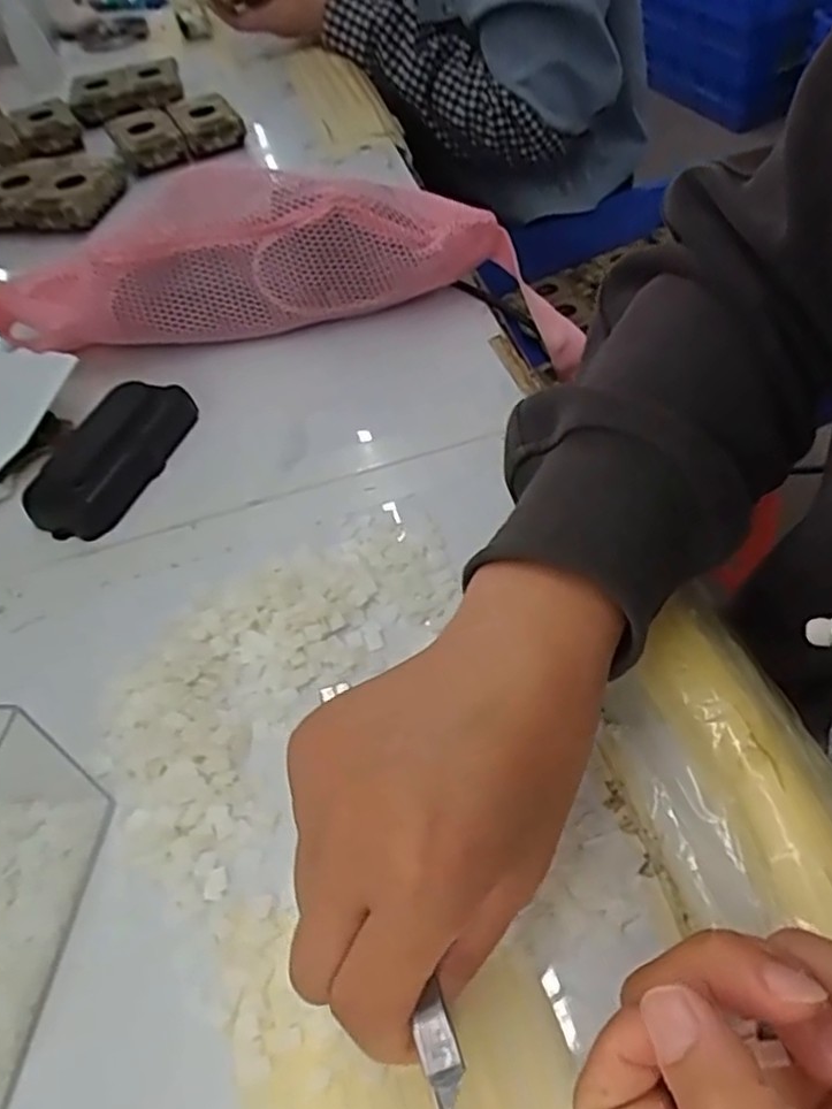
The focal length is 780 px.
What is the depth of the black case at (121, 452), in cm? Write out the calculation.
Endpoints: (173, 385), (47, 532)
Real size ~ 10.6 cm
Size in the image = sqrt((173 - 47)**2 + (532 - 385)**2) = 194 px
Depth = focal length * real size / size in the image = 780 * 10.6 / 194 = 42.6 cm
